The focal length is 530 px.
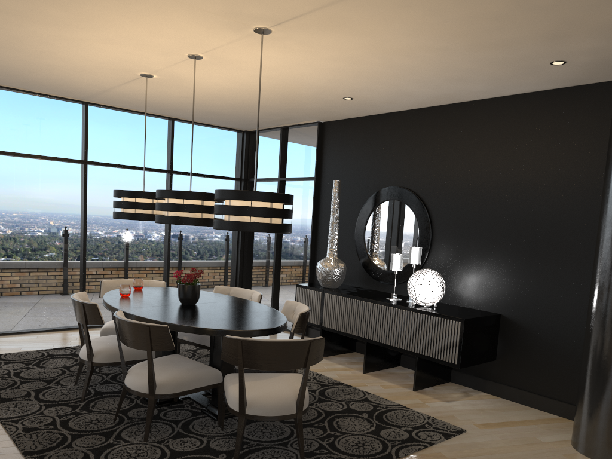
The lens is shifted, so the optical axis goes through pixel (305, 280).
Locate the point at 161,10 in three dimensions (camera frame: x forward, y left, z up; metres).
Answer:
(3.24, 0.89, 1.65)

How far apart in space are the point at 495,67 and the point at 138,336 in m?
3.23

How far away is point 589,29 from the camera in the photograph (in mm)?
3122

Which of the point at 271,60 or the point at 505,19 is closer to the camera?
the point at 505,19

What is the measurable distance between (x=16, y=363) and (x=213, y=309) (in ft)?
7.21

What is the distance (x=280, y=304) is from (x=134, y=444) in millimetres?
4062

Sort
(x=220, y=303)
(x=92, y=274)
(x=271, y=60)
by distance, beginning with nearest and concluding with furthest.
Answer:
(x=271, y=60), (x=220, y=303), (x=92, y=274)

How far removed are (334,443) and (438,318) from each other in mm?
1632

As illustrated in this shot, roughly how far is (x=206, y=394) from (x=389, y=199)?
288 centimetres

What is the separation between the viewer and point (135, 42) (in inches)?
153

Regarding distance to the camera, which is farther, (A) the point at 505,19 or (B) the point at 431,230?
(B) the point at 431,230

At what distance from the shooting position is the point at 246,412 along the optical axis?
3218mm

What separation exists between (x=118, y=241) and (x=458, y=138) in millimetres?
4283

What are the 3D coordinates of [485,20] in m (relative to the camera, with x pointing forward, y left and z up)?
(3.08, -1.05, 1.52)

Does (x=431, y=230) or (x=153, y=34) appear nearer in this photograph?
(x=153, y=34)

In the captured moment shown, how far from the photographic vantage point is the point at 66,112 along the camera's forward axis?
20.2 ft

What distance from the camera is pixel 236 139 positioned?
7643mm

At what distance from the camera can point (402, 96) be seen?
5028 millimetres

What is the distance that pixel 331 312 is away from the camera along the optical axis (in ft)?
18.6

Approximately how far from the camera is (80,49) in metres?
4.15

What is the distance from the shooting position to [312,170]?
6.73 meters

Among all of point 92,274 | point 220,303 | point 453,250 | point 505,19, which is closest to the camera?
point 505,19

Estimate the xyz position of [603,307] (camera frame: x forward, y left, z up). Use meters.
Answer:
(3.57, -2.01, -0.19)
